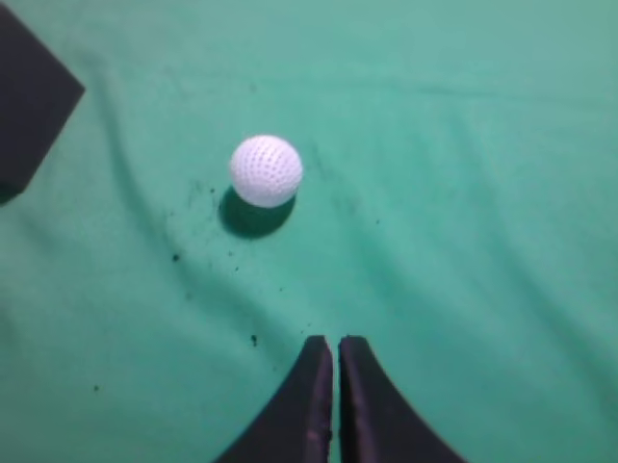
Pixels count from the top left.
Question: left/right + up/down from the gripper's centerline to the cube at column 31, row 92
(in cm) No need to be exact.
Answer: Left 17 cm and up 2 cm.

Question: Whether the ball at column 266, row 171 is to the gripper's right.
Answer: No.

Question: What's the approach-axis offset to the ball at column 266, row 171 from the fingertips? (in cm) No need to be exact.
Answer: Around 16 cm.

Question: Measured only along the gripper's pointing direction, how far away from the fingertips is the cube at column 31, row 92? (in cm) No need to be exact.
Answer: Around 21 cm.

